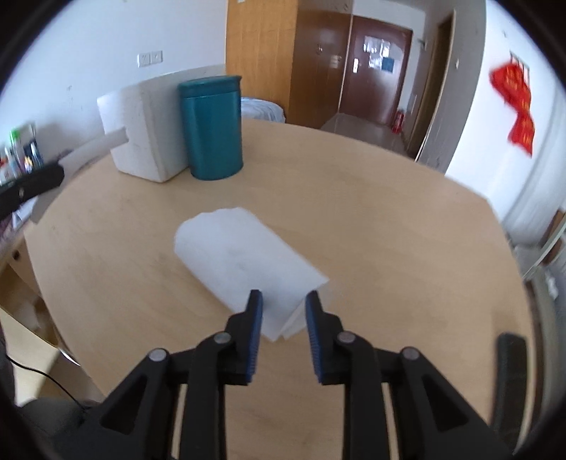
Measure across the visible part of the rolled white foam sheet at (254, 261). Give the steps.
Real size: about 6.4 cm
Opposite edges: (221, 301), (277, 235)
Size in pixels = sqrt((277 - 221)^2 + (301 - 235)^2) = 87 px
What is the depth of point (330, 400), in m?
0.12
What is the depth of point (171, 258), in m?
0.20
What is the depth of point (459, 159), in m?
1.04
